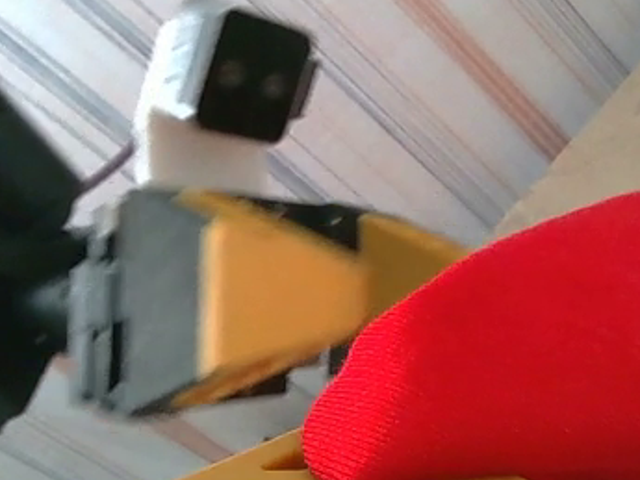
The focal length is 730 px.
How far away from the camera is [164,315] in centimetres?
18.2

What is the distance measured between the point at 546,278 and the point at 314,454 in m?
0.038

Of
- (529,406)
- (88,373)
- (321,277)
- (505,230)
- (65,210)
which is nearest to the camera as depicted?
(529,406)

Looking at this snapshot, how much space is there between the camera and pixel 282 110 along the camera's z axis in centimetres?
25.2

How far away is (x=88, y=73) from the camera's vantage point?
693 millimetres

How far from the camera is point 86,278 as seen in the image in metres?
0.220

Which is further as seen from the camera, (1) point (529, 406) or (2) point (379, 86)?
(2) point (379, 86)

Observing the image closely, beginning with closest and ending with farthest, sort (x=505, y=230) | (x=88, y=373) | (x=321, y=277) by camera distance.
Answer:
(x=321, y=277) → (x=88, y=373) → (x=505, y=230)

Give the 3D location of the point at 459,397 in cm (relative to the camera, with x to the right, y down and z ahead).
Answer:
(1.5, 1.7, 7.8)

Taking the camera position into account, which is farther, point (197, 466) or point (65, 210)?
point (197, 466)

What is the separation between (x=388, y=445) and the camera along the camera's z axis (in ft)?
0.240

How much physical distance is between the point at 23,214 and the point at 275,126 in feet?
0.313

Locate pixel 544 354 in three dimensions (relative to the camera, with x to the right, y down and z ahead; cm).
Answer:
(2.7, 1.3, 8.6)

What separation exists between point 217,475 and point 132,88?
674 mm

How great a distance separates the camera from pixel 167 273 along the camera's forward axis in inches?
7.19

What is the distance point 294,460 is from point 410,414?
0.016 m

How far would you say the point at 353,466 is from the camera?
0.073m

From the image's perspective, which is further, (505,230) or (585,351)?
(505,230)

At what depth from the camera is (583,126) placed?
2.483 ft

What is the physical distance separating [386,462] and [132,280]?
0.133m

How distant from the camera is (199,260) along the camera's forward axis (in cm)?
17.3

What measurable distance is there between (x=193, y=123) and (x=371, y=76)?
54.5 cm

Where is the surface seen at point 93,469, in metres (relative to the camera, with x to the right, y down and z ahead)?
(-0.248, 0.252, 0.827)
